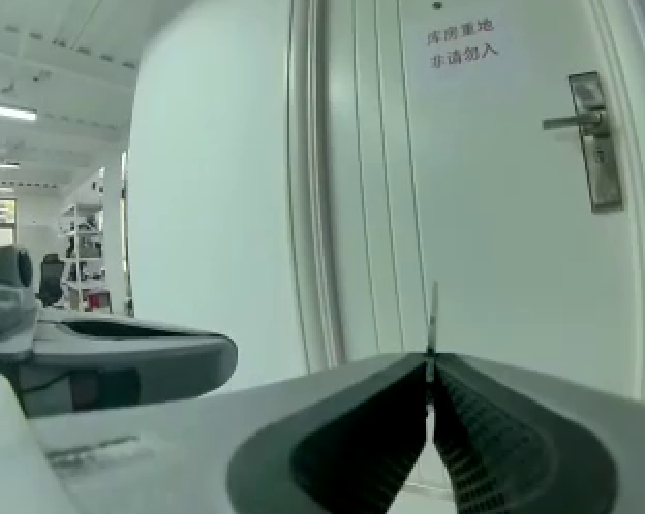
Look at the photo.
viewer distance to the point at <526, 279> = 60.3 cm
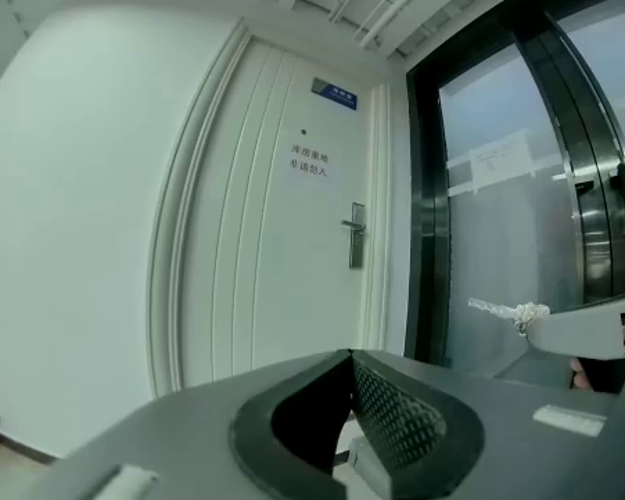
viewer distance to the point at <427, 316> = 101.0 cm
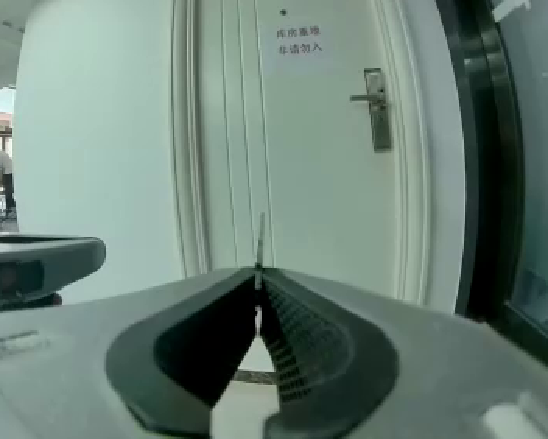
viewer distance to the point at <64, 28> = 77.5 cm
